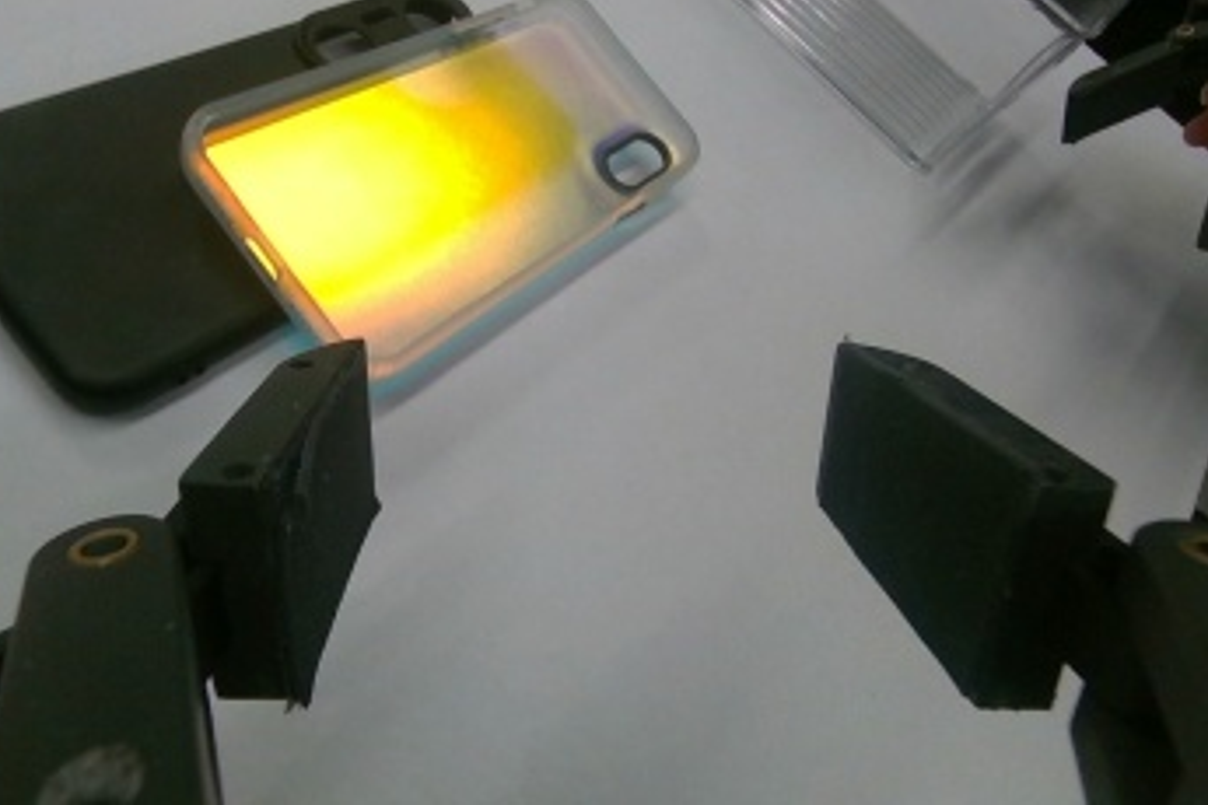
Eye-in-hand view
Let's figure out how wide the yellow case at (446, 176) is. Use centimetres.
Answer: Approximately 7.9cm.
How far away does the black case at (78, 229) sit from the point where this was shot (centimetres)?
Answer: Roughly 16.6cm.
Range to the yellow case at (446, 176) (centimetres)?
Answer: The depth is 20.8cm.
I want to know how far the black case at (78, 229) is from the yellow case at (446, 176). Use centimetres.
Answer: Roughly 9.0cm.
